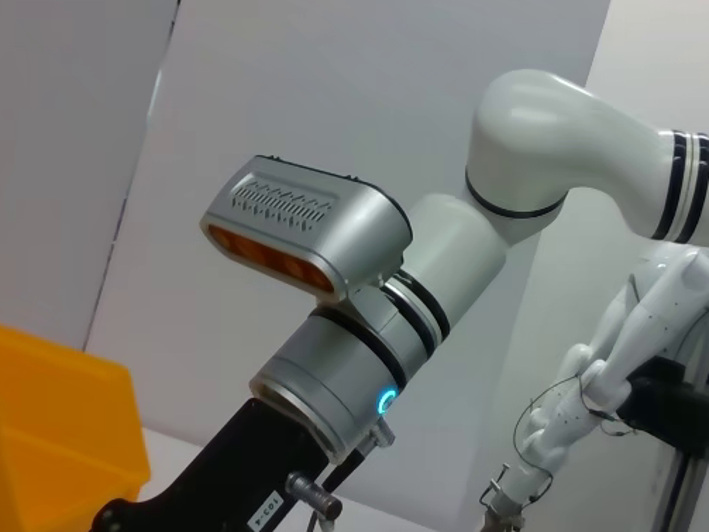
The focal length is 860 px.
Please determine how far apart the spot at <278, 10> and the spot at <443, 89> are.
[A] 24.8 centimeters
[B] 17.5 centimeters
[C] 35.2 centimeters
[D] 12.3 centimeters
B
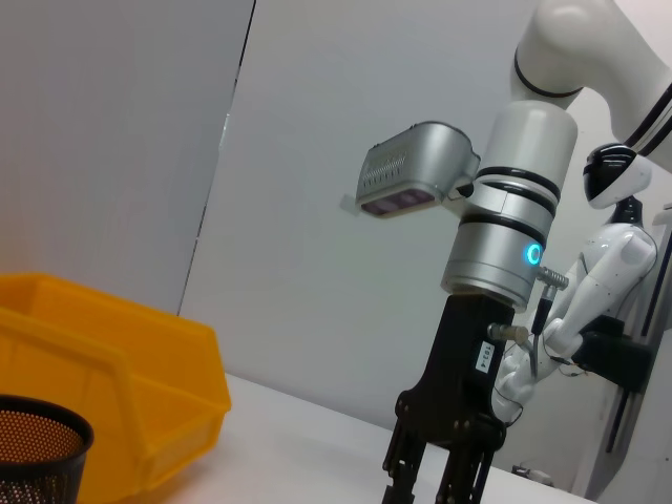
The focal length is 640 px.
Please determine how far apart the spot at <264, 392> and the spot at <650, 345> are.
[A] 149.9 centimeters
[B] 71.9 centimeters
A
